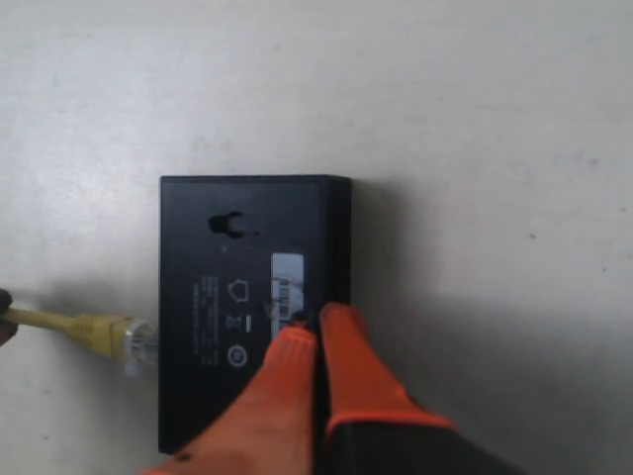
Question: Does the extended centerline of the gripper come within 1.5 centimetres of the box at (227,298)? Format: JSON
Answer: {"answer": false}

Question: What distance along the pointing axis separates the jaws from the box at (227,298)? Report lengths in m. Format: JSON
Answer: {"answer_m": 0.012}

